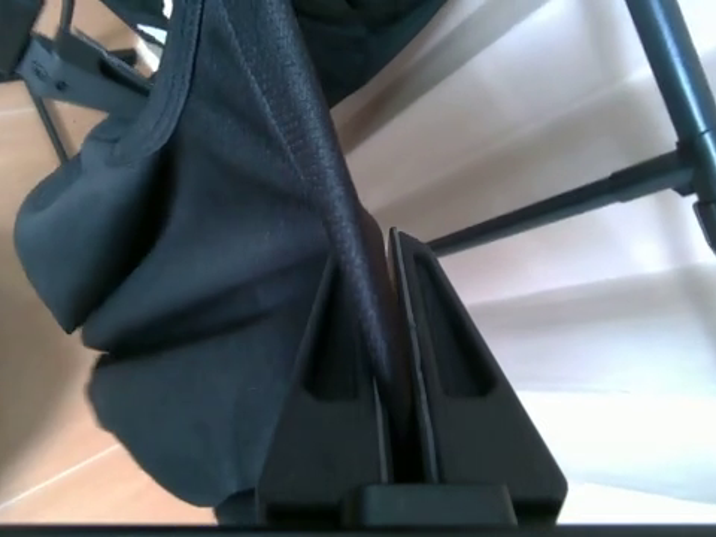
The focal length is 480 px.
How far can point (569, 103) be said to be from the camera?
478mm

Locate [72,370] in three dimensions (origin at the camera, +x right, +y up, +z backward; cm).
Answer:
(-63.8, -22.8, -104.1)

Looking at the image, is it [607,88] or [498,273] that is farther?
[498,273]

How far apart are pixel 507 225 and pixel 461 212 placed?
24.7 cm

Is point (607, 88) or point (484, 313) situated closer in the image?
point (607, 88)

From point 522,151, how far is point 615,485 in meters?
0.454

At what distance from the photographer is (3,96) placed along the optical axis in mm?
1058

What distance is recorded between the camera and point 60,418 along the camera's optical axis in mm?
1012

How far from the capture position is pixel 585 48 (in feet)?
1.457

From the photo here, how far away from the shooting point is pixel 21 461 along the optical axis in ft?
3.142

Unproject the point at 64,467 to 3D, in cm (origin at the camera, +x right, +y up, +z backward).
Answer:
(-63.1, -42.9, -99.9)

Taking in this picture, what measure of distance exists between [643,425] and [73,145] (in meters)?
1.250

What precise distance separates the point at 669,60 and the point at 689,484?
1.651 feet

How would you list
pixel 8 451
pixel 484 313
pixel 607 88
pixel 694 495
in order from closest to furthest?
pixel 607 88 → pixel 694 495 → pixel 484 313 → pixel 8 451

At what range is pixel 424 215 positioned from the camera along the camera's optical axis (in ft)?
2.298

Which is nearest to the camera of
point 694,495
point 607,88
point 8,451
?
point 607,88

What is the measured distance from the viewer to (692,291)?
1.605 ft

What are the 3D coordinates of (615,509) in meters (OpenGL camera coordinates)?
(0.347, -0.326, -0.651)

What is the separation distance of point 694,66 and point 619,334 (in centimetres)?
36.0

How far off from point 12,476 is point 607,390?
1.106 meters

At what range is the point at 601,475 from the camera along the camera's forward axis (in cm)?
64.4

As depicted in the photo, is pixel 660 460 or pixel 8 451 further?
pixel 8 451

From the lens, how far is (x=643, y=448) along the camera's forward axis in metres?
0.586
